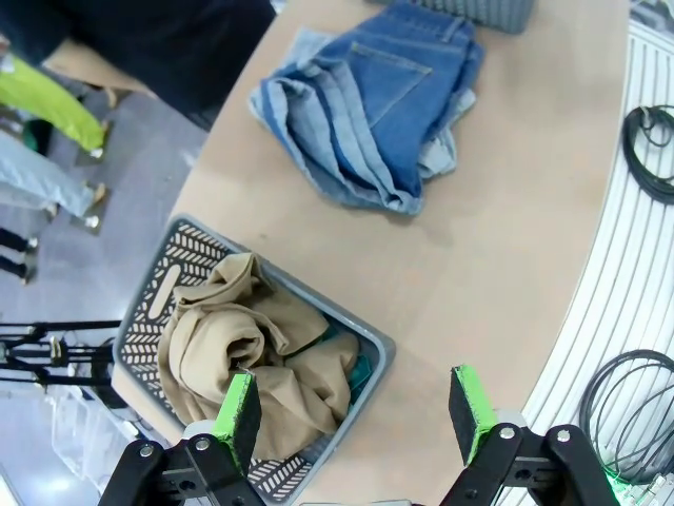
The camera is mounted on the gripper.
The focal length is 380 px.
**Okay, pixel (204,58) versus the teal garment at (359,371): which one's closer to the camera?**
the teal garment at (359,371)

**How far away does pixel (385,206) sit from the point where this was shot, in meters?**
approx. 0.470 meters

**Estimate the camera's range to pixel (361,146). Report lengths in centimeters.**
approx. 42.3 centimeters

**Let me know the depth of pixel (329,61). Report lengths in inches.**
approx. 17.6 inches

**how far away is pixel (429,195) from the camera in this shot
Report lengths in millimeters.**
approx. 470 millimeters

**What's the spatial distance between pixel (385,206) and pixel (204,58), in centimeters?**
approx. 48.0 centimeters

